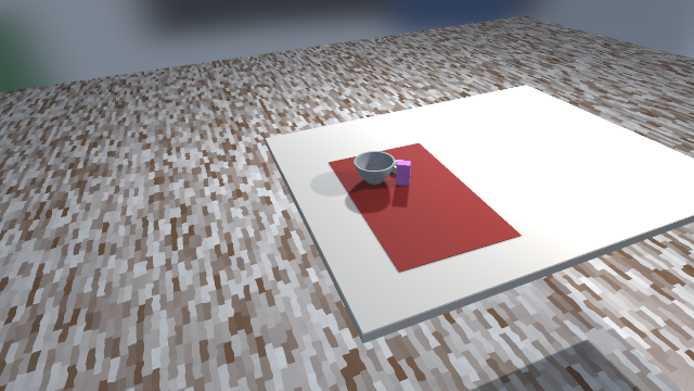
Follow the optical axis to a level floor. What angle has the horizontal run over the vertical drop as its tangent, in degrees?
About 55 degrees.
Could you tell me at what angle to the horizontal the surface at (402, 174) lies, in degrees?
About 90 degrees.
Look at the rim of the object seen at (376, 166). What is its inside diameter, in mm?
About 102 mm.
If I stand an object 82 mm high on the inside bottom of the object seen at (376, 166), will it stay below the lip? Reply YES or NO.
NO.
